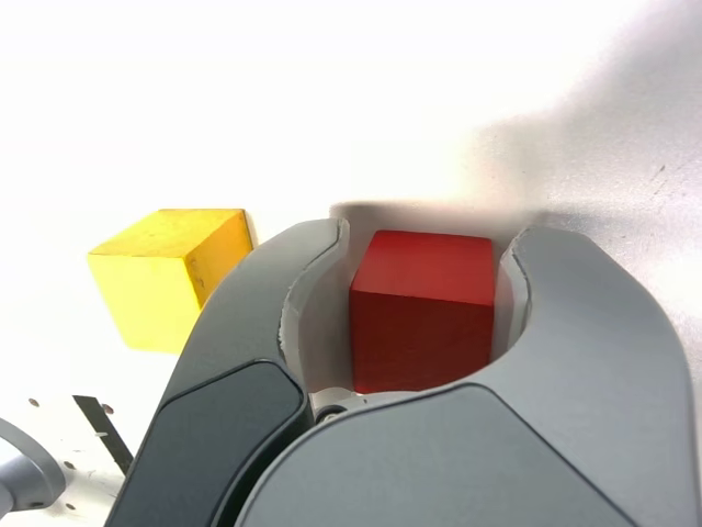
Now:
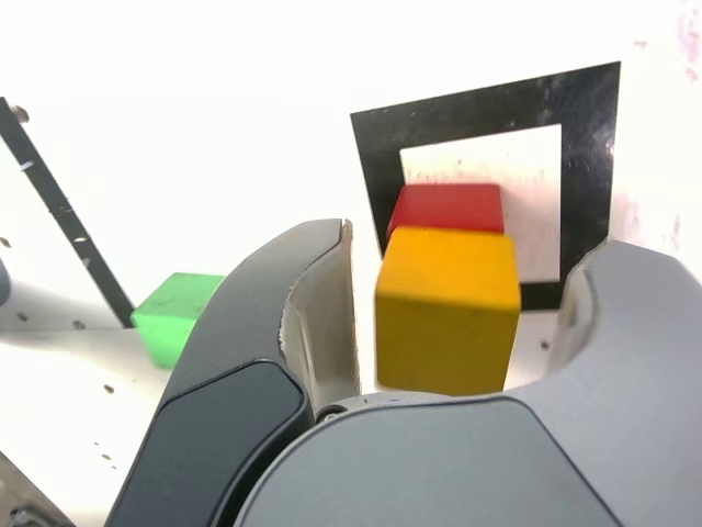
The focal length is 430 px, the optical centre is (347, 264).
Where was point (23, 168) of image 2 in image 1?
[99, 434]
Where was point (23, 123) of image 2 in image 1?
[107, 414]
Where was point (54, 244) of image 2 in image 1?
[113, 477]
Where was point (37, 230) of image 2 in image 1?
[101, 466]
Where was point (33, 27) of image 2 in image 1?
[131, 375]
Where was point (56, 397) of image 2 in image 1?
out of view
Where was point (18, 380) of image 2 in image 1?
out of view
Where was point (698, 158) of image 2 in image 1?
out of view
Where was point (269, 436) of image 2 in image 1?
on the gripper
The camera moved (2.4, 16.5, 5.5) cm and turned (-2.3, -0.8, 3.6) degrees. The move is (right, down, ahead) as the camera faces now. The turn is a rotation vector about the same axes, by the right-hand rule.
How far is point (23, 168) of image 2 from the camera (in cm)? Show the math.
Match in image 1: (99, 434)
Lens distortion: small
Corrected for the turn = (99, 434) rotated by (2.3, 0.8, -3.6) degrees = (121, 428)
Shift in y = 428 − 168 = 260 px
Pixels from centre = 428 − 264 = 164 px
Depth = (focal length × move down − pixels from centre × move ahead) ÷ shift = (430 × 16.5 − 164 × 5.5) ÷ 260 = (7095 − 902) ÷ 260 = 6193 ÷ 260 = 23.8 cm
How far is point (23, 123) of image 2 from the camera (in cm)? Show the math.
Match in image 1: (107, 414)
Lens distortion: small
Corrected for the turn = (107, 414) rotated by (2.3, 0.8, -3.6) degrees = (127, 408)
Shift in y = 408 − 123 = 285 px
Pixels from centre = 408 − 264 = 144 px
Depth = (focal length × move down − pixels from centre × move ahead) ÷ shift = (430 × 16.5 − 144 × 5.5) ÷ 285 = (7095 − 792) ÷ 285 = 6303 ÷ 285 = 22.1 cm
